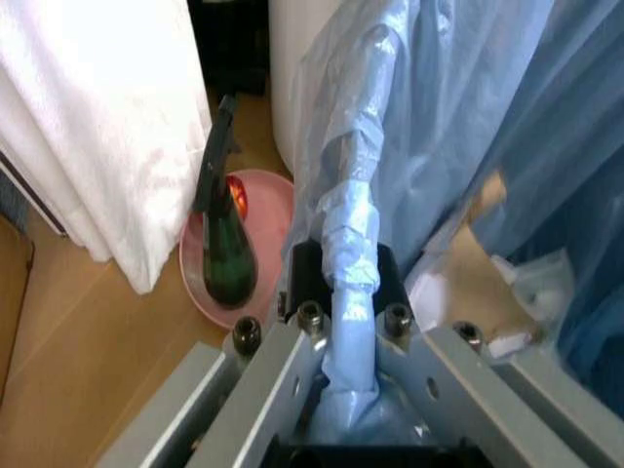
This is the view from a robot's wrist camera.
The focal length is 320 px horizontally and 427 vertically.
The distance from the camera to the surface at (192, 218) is 49.5 cm.
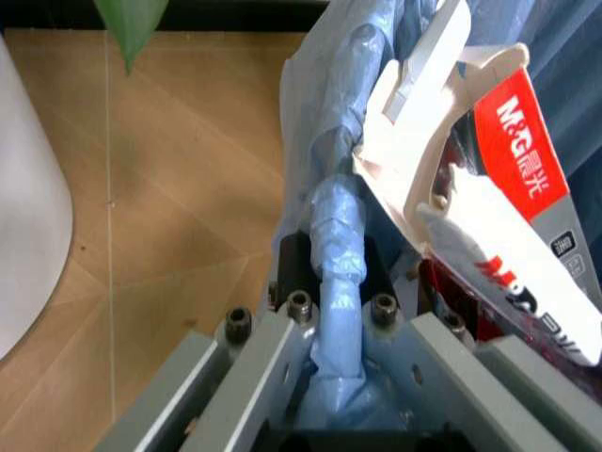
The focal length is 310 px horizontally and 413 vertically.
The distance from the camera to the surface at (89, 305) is 42.3 cm.
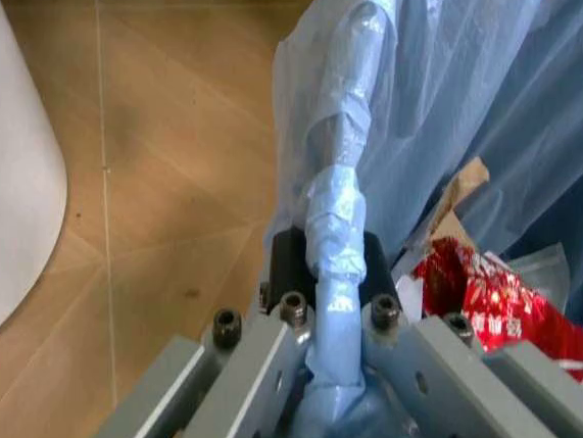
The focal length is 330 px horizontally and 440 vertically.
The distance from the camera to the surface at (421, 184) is 16.0 cm.
